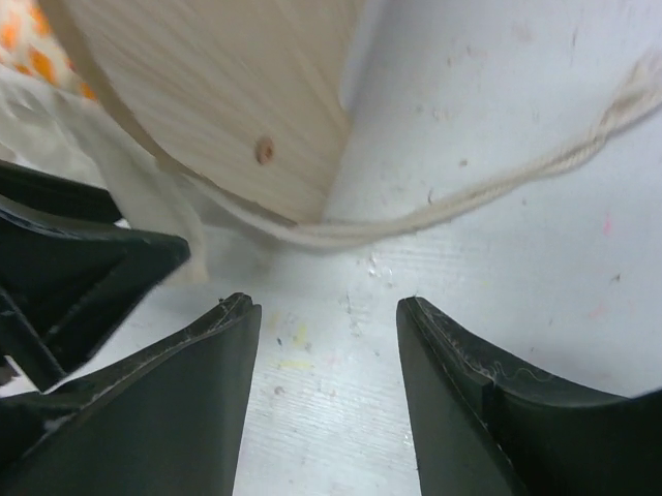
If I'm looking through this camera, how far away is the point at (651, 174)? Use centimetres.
About 24.3 cm.

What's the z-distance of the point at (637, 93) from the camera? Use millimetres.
About 250 mm.

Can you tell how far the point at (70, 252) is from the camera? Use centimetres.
About 16.8 cm.

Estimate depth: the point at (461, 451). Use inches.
About 3.0 in.

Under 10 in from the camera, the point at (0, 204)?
Yes.

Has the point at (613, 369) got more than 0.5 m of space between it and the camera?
No.

